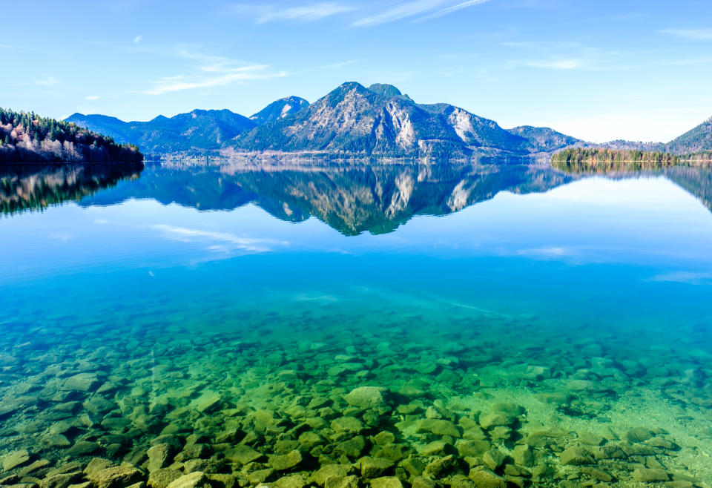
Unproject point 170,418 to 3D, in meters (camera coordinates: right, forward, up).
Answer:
(-5.66, 12.93, -5.35)

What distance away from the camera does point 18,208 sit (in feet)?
186

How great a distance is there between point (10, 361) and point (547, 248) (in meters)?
35.9

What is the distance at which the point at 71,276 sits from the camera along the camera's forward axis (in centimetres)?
2775

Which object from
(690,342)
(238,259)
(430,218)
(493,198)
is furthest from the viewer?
(493,198)

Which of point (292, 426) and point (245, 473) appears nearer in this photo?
point (245, 473)

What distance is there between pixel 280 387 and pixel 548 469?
8.53 m

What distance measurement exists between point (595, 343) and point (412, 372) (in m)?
8.46

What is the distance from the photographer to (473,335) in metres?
18.9

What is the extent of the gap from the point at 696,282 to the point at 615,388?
55.9 feet

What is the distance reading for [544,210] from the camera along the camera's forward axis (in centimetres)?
6103

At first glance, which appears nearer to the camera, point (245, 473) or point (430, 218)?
point (245, 473)

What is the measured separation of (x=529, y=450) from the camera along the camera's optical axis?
11477mm

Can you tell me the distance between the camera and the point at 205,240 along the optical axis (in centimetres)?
3944

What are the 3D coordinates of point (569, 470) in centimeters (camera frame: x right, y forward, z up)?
(546, 1081, -580)

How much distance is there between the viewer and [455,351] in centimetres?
1741

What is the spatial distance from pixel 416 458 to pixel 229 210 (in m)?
55.2

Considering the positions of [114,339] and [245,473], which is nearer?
[245,473]

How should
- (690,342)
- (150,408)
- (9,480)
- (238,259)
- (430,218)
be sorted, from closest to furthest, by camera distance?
(9,480), (150,408), (690,342), (238,259), (430,218)

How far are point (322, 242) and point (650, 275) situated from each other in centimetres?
2516

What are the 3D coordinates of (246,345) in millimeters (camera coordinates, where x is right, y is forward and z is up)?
(-4673, 18047, -4325)

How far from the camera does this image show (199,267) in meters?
30.1

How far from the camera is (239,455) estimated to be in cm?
1111
